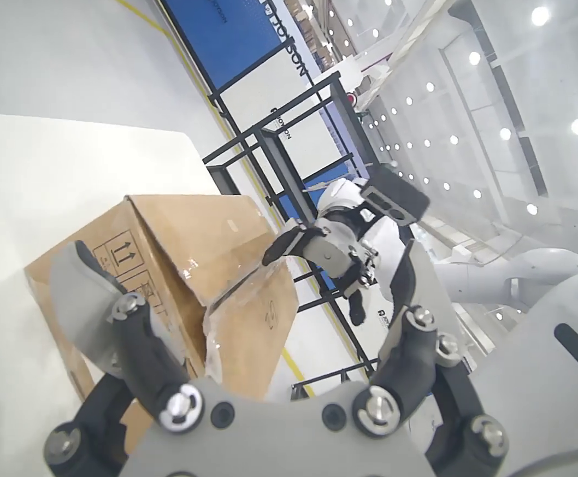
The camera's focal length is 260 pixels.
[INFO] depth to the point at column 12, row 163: 0.3 metres.
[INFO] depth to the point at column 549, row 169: 3.8 metres.
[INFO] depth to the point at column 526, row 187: 4.2 metres.
